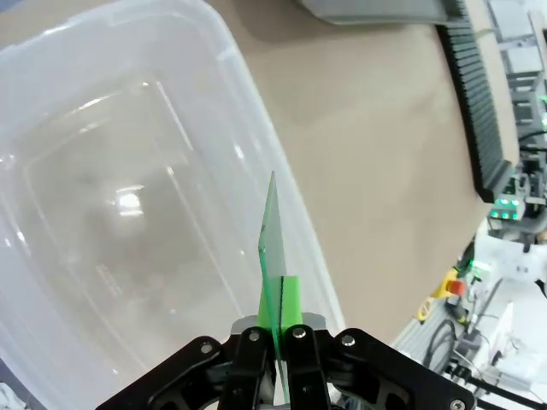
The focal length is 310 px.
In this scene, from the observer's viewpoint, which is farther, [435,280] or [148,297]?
[435,280]

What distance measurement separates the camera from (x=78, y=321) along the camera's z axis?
22.1 centimetres

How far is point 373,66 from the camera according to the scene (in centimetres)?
37.5

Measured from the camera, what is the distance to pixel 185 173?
26.3 cm

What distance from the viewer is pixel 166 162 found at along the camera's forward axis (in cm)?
25.3

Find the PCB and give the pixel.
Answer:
(271, 244)

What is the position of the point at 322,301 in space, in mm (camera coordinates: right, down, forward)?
(39, 74, 237)

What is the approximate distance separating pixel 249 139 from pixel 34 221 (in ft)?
0.609

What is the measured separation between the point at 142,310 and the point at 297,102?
0.258 m

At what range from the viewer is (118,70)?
8.67 inches

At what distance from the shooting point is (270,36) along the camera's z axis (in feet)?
0.956

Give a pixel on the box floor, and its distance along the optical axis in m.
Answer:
(129,196), 0.239 m

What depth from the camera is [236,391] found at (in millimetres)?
82

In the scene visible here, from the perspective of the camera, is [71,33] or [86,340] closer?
[71,33]

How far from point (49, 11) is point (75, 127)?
116mm

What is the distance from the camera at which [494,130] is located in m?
0.579

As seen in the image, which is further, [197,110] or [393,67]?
[393,67]

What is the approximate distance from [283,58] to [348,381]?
302 millimetres

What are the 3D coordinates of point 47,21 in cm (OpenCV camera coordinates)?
(-19.4, -16.1, 17.7)
